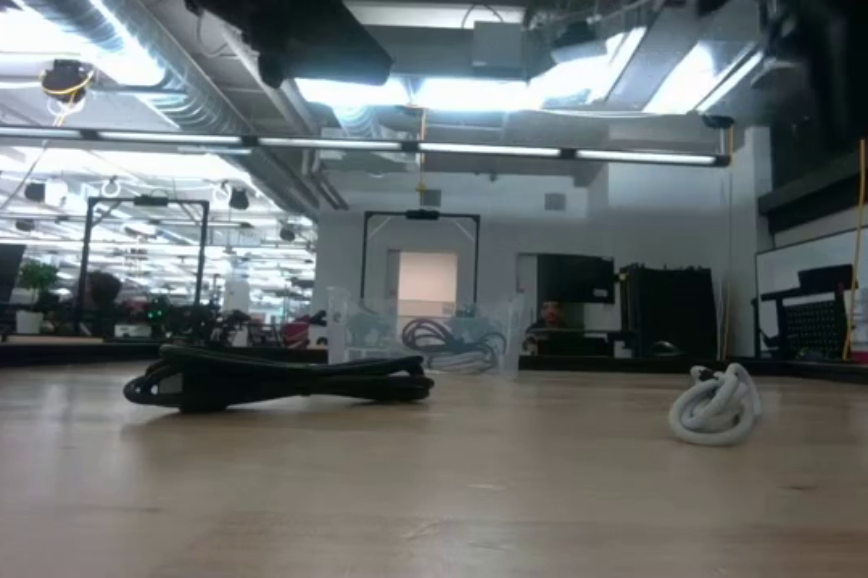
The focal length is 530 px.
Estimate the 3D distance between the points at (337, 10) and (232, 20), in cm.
7.3
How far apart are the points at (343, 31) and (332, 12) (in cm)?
1.4
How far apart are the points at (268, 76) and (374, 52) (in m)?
0.109
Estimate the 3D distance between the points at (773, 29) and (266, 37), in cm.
37.3
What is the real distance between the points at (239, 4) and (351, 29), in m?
0.075
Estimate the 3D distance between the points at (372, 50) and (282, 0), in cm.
9.0
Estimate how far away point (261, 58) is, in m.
0.428
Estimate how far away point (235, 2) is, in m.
0.354
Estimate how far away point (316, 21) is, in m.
0.367
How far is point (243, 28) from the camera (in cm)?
37.1
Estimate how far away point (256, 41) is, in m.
0.390
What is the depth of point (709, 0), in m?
0.307
